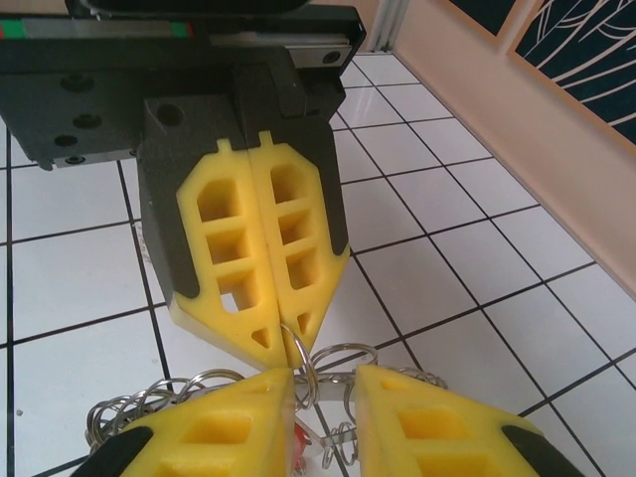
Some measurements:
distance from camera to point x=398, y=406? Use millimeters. About 70 mm.
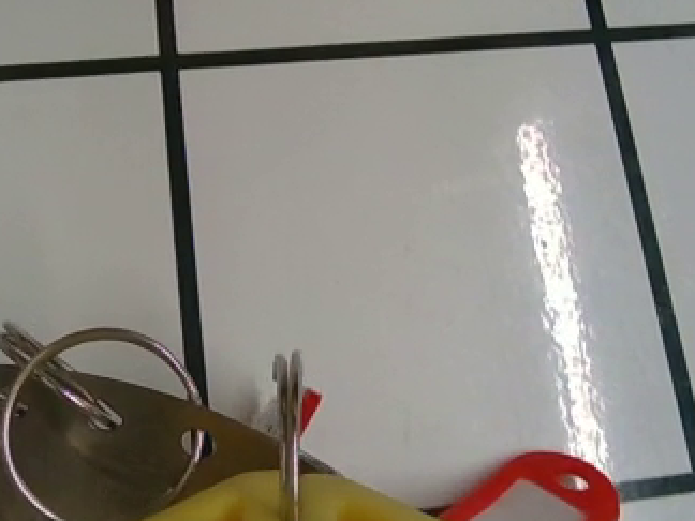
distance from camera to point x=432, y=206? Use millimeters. About 183 mm.
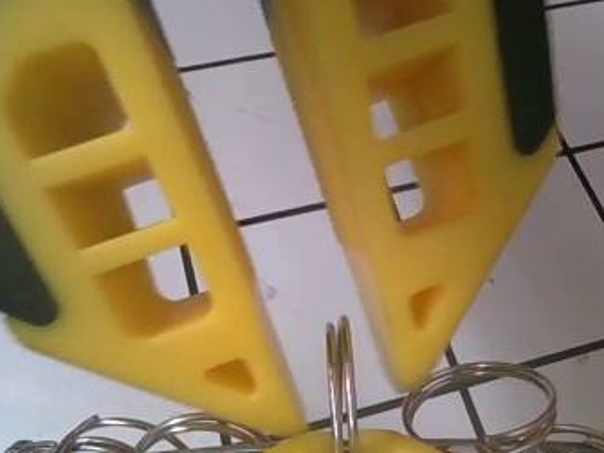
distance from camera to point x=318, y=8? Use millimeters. About 73 mm.
